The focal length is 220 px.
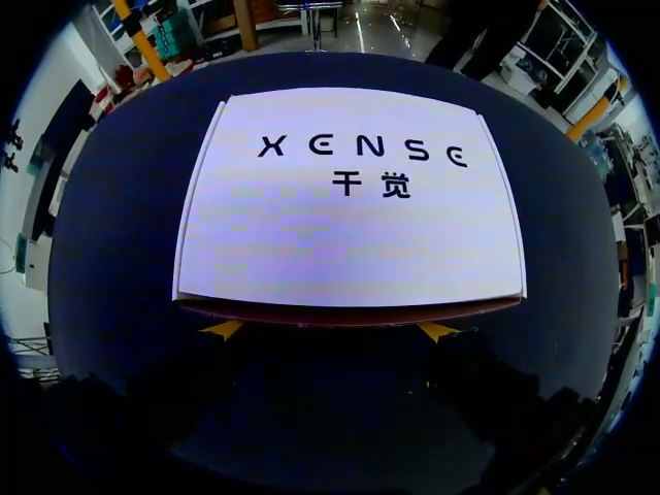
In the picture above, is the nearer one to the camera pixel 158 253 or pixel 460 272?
pixel 460 272

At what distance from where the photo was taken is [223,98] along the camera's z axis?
6.76 inches

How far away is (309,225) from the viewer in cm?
8.3

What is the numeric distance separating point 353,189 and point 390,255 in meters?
0.031

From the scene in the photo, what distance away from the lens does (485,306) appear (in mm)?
79

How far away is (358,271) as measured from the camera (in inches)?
3.06

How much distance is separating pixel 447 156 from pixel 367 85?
13.6cm

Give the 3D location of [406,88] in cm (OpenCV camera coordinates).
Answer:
(7.7, -15.8, 17.3)

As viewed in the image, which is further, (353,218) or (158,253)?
(158,253)

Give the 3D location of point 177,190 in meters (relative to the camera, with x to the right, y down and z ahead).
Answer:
(-0.130, -0.044, 0.147)

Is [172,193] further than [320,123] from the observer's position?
Yes

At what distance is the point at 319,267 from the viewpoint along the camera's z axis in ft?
0.256

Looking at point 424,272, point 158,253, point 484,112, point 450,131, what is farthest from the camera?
point 484,112

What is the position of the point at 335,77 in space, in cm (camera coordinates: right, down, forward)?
(0.4, -16.6, 17.5)

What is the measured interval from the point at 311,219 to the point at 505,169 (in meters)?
0.198

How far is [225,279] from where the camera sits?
77mm

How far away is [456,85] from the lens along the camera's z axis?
0.181m

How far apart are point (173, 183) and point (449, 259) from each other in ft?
0.680

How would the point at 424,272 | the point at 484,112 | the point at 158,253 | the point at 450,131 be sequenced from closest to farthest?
the point at 424,272, the point at 450,131, the point at 158,253, the point at 484,112

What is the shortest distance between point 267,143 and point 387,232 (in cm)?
6.9

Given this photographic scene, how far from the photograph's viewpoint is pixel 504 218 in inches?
3.45

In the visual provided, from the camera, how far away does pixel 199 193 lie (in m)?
0.085

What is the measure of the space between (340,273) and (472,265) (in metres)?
0.058
